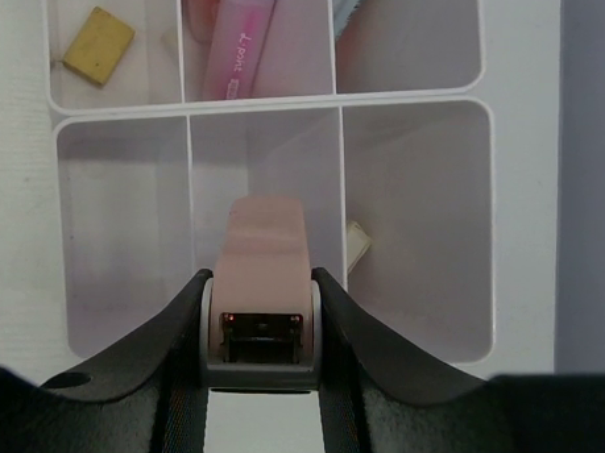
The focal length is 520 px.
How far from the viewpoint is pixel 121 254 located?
26.4 centimetres

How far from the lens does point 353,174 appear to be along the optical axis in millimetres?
269

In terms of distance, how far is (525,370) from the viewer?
382 mm

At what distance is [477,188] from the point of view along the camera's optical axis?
189 millimetres

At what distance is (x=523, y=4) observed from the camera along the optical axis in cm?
36.3

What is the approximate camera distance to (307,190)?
0.692 feet

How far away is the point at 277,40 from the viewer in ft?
0.742

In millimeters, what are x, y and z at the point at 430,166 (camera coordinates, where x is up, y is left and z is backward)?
(24, -51, -211)

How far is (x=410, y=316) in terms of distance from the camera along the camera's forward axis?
0.230 m

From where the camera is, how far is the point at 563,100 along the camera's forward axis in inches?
16.78

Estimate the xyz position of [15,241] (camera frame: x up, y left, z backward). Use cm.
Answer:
(-0.8, 14.2, -24.6)

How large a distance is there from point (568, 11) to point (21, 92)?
0.402m

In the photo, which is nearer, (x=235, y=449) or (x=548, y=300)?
(x=235, y=449)

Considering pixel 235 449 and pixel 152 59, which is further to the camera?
pixel 235 449

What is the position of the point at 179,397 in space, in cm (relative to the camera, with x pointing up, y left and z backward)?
(-2.6, 1.9, -7.9)

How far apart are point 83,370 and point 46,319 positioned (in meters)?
0.201

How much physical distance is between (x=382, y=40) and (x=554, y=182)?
216 millimetres

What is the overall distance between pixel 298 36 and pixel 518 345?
0.919 ft

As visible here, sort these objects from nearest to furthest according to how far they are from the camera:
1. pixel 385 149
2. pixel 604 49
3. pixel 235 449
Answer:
pixel 385 149
pixel 235 449
pixel 604 49

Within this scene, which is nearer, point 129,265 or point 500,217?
point 129,265

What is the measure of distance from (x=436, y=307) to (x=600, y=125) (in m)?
0.278

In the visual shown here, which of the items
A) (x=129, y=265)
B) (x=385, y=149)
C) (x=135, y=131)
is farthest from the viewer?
(x=129, y=265)

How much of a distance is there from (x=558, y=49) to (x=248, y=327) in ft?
1.194
